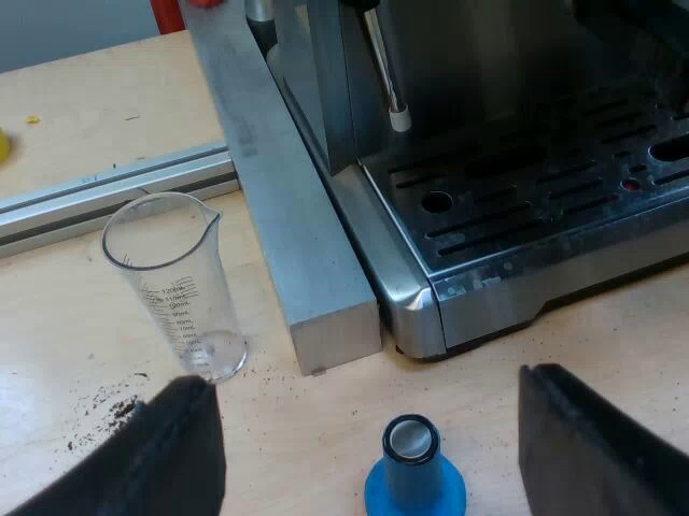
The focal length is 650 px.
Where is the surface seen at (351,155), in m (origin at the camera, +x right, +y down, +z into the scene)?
(-0.001, -0.078, 0.427)

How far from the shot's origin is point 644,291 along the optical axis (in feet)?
1.345

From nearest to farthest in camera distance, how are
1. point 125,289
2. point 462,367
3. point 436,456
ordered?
point 436,456 < point 462,367 < point 125,289

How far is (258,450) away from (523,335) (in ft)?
0.558

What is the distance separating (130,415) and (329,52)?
24.1cm

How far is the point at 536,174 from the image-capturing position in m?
0.407

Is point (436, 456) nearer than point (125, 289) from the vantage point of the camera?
Yes

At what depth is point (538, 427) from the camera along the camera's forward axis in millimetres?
109

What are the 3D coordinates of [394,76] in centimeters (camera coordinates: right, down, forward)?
(2.5, -11.9, 39.4)

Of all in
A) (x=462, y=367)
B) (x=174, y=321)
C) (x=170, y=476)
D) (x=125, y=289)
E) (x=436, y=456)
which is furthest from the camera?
(x=125, y=289)

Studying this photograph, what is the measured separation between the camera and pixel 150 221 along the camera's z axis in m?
0.347

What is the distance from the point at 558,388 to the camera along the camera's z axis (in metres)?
0.103

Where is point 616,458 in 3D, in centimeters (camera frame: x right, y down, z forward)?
(3.3, 2.3, 8.4)

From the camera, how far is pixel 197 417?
0.102 m

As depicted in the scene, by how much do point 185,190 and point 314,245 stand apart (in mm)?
156

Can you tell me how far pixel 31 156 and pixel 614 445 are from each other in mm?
581

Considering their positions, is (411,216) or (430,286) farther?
(411,216)

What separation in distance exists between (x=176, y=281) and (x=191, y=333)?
4.6 centimetres

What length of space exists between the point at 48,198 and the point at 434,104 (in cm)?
28.9

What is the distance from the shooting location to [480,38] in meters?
0.399

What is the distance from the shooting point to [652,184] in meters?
0.392

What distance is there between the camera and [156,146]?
55.6 centimetres
